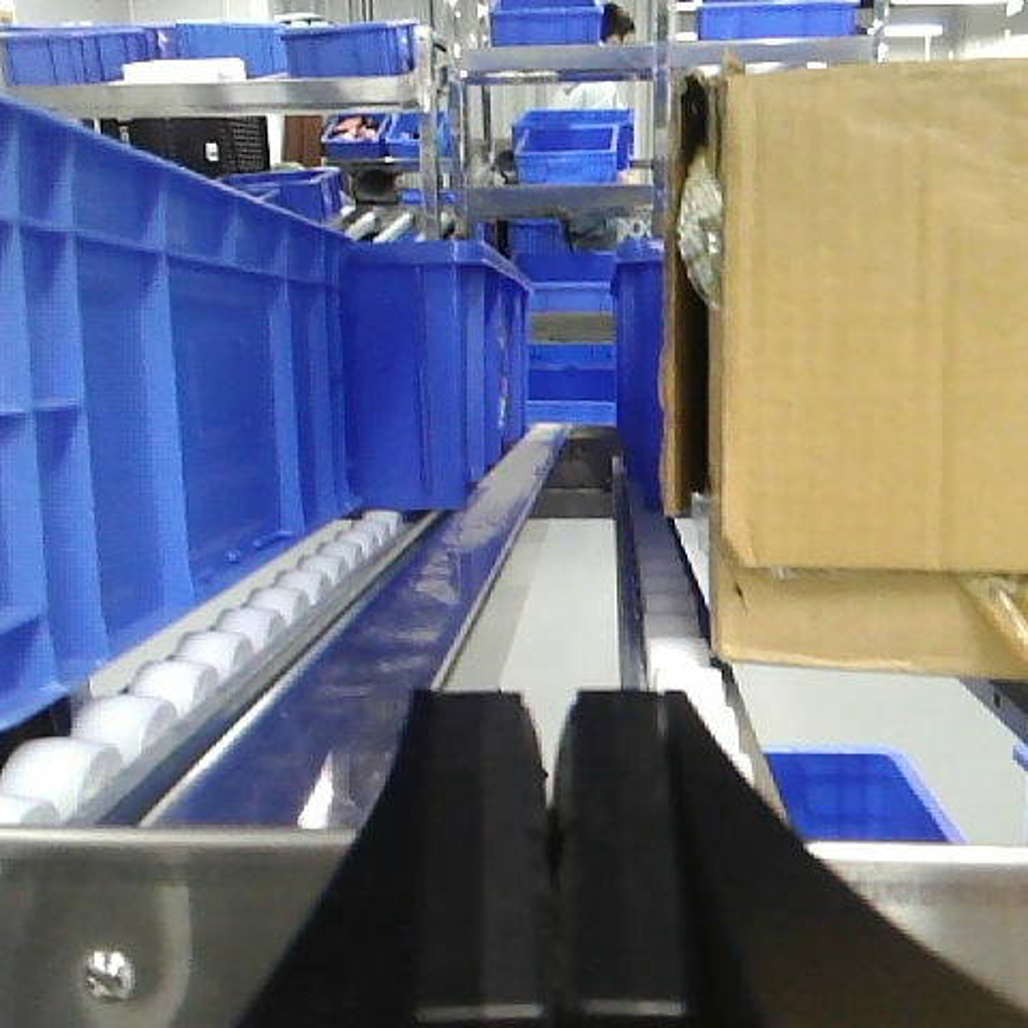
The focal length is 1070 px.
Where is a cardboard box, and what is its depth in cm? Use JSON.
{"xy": [956, 341], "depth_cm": 33.5}
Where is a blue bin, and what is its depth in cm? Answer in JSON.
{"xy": [80, 386], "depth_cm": 31.4}
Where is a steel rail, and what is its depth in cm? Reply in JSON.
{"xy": [56, 909], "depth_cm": 21.2}
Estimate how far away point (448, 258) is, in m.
0.645
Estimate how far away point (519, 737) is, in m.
0.102
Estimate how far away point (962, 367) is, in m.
0.336
